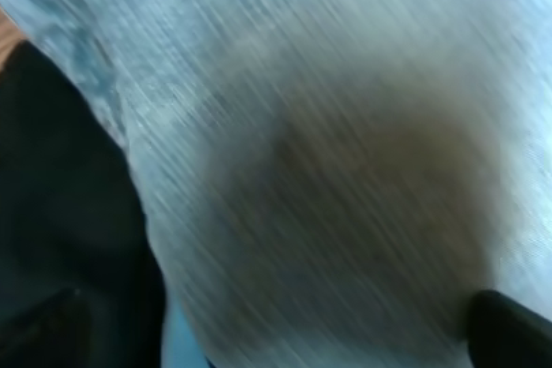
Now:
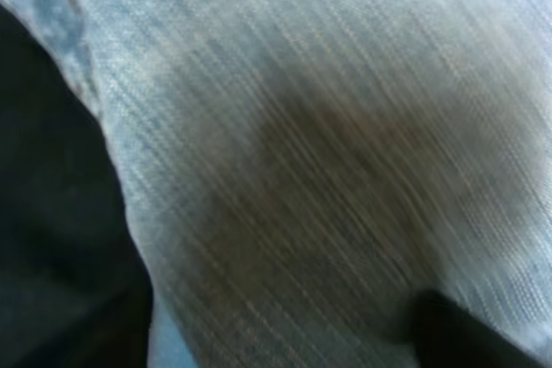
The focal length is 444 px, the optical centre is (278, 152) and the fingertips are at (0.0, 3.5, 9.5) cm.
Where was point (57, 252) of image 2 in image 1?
[83, 259]
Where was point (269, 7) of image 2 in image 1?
[263, 68]
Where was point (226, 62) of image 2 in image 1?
[230, 112]
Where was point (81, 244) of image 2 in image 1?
[103, 252]
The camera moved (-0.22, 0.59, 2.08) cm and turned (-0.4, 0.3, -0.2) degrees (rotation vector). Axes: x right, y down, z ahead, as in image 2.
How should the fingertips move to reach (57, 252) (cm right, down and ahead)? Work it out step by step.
Match in image 1: (83, 259)
Lens distortion: small
Corrected for the turn = (83, 259) rotated by (0.4, -0.3, 0.2) degrees = (80, 255)
Disparity in x = 80 - 57 = 23 px
Pixels from centre = 80 - 278 = -198 px
Depth = (focal length · move right - pixels from centre · move ahead) / disparity = (444 · (-0.22) - (-198) · 2.08) / 23 = (-97.68 - (-411.84)) / 23 = 314.16 / 23 = 13.7 cm
Right of the camera = (x - centre x) · depth / focal length = (57 - 278) · 13.7 / 444 = -6.8 cm
Down from the camera = (y - centre y) · depth / focal length = (252 - 152) · 13.7 / 444 = 3.1 cm
From the fingertips = (right, down, depth) - fingertips = (-6.8, 3.1, 13.7) - (0.0, 3.5, 9.5) = (-6.8, -0.4, 4.2) cm
Between the fingers? no
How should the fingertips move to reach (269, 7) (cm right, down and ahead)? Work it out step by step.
Match in image 1: (263, 68)
Lens distortion: small
Corrected for the turn = (263, 68) rotated by (0.4, -0.3, 0.2) degrees = (261, 65)
Disparity in y = 65 - 7 = 58 px
Pixels from centre = 65 - 152 = -87 px
Depth = (focal length · move down - pixels from centre · move ahead) / disparity = (444 · 0.59 - (-87) · 2.08) / 58 = (261.96 - (-180.96)) / 58 = 442.92 / 58 = 7.6 cm
Right of the camera = (x - centre x) · depth / focal length = (269 - 278) · 7.6 / 444 = -0.2 cm
Down from the camera = (y - centre y) · depth / focal length = (7 - 152) · 7.6 / 444 = -2.5 cm
From the fingertips = (right, down, depth) - fingertips = (-0.2, -2.5, 7.6) - (0.0, 3.5, 9.5) = (-0.2, -6.0, -1.9) cm
Between the fingers? no
